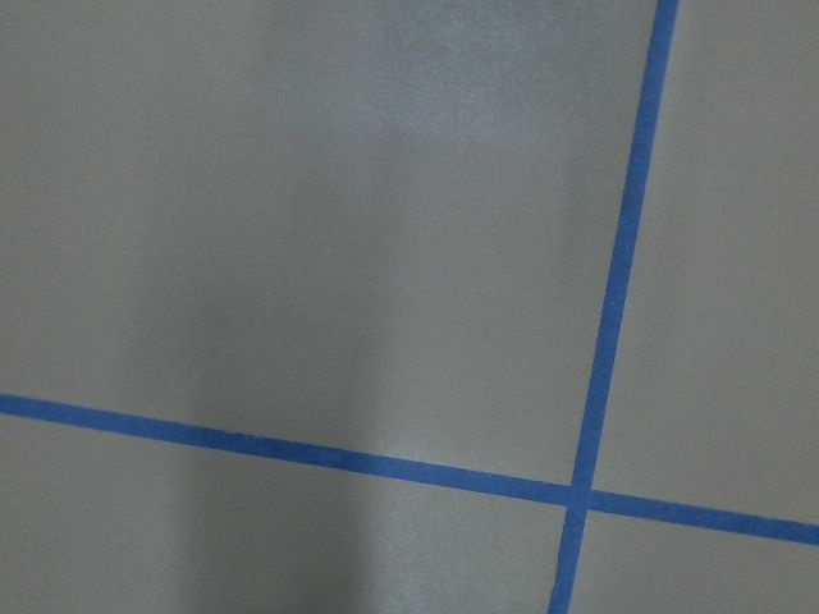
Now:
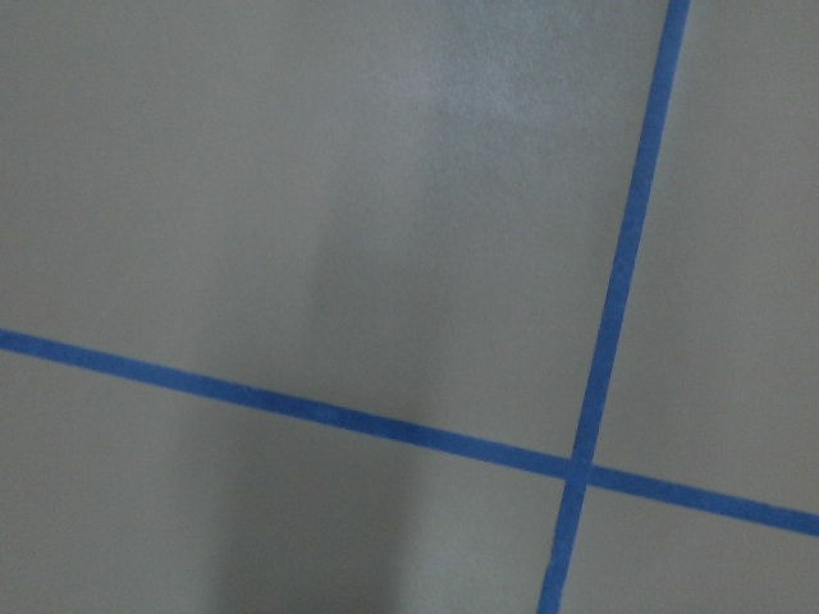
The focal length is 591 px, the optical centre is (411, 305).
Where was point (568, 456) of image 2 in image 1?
[568, 483]
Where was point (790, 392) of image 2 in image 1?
[785, 406]
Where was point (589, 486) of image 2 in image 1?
[589, 512]
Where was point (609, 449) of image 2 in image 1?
[609, 473]
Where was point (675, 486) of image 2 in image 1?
[673, 506]
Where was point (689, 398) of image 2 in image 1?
[685, 419]
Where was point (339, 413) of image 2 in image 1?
[335, 455]
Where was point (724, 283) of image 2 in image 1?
[719, 301]
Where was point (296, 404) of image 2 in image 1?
[290, 448]
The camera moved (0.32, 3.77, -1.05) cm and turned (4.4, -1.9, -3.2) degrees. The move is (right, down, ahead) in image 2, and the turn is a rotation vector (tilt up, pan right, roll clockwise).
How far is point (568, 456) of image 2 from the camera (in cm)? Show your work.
In image 1: (568, 483)
Lens distortion: small
Corrected for the turn = (568, 483) rotated by (-4.4, 1.9, 3.2) degrees = (582, 545)
Parallax in y = 545 - 456 = 89 px
Pixels from centre = 545 - 305 = 240 px
Depth = (focal length · move down - pixels from centre · move ahead) / parallax = (591 · 3.77 - 240 · (-1.05)) / 89 = (2228.07 - (-252)) / 89 = 2480.07 / 89 = 27.9 cm
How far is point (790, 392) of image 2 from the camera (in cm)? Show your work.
In image 1: (785, 406)
Lens distortion: small
Corrected for the turn = (785, 406) rotated by (-4.4, 1.9, 3.2) degrees = (812, 479)
Parallax in y = 479 - 392 = 87 px
Pixels from centre = 479 - 305 = 174 px
Depth = (focal length · move down - pixels from centre · move ahead) / parallax = (591 · 3.77 - 174 · (-1.05)) / 87 = (2228.07 - (-182.7)) / 87 = 2410.77 / 87 = 27.7 cm
